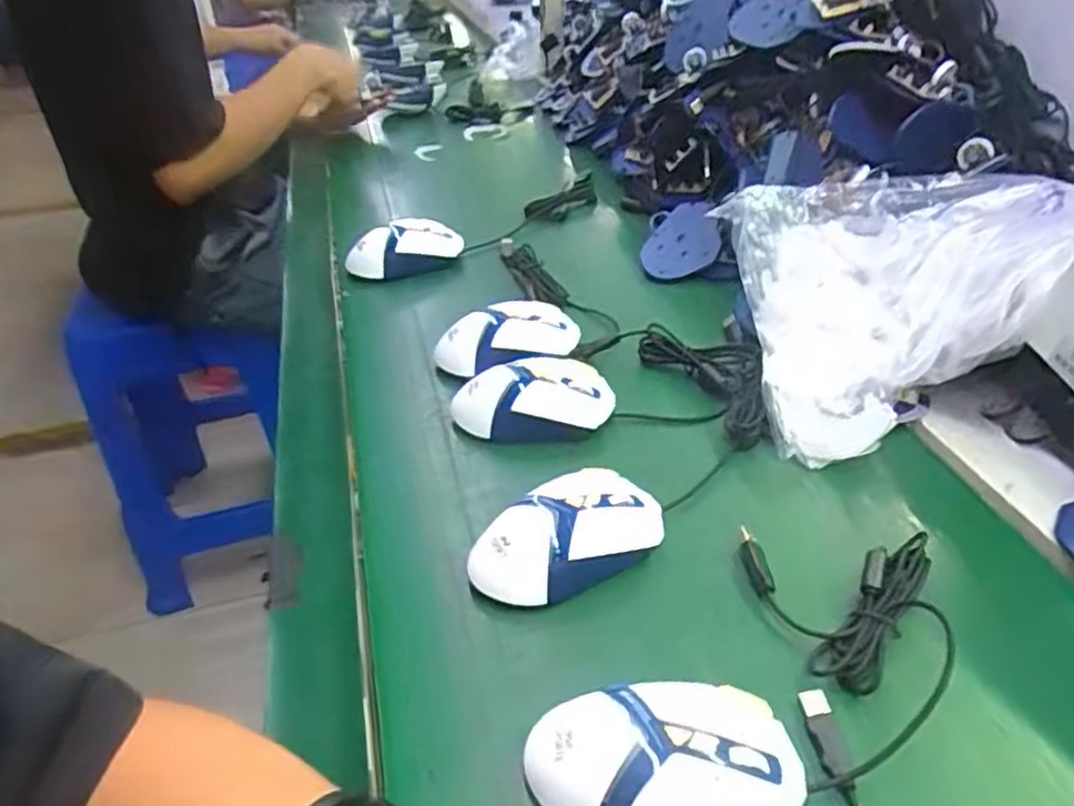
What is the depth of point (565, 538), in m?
0.415
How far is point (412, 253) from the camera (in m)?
0.754
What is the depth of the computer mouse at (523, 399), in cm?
55.0
